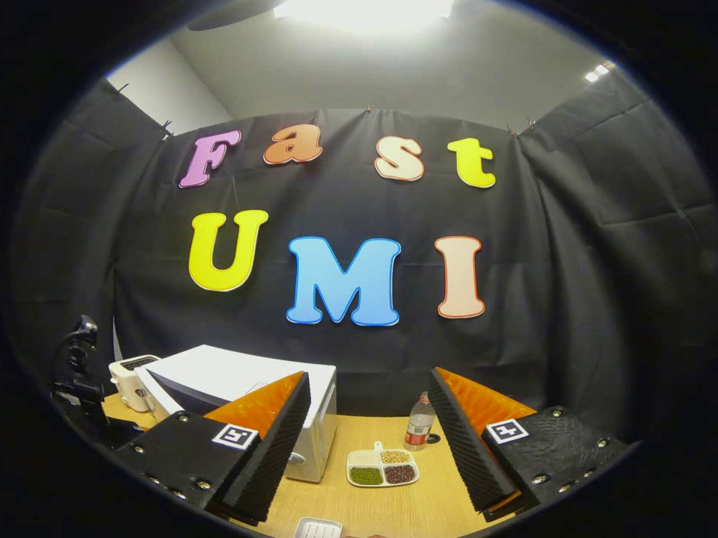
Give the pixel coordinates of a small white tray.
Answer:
(317, 529)

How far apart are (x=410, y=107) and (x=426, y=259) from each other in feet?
6.093

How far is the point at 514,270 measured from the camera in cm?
69.7

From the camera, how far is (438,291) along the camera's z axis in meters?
0.704

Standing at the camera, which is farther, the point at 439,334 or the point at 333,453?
the point at 439,334

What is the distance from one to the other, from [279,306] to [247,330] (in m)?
0.145

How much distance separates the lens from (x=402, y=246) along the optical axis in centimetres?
72.9

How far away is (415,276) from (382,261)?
0.114 meters

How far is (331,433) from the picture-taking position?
45.4cm

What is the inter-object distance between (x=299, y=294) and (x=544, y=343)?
0.880 meters

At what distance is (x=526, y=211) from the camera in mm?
726

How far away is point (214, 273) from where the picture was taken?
70.2 centimetres

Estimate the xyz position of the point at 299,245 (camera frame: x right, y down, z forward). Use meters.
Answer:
(-0.187, -0.084, 0.731)

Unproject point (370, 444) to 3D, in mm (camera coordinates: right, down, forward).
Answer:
(27, 519, 459)

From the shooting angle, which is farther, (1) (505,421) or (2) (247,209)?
(2) (247,209)

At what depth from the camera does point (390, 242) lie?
2.398ft

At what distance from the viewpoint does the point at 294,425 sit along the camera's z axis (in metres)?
0.098

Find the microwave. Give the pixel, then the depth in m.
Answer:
(235, 373), 0.438 m

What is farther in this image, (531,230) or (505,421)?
(531,230)
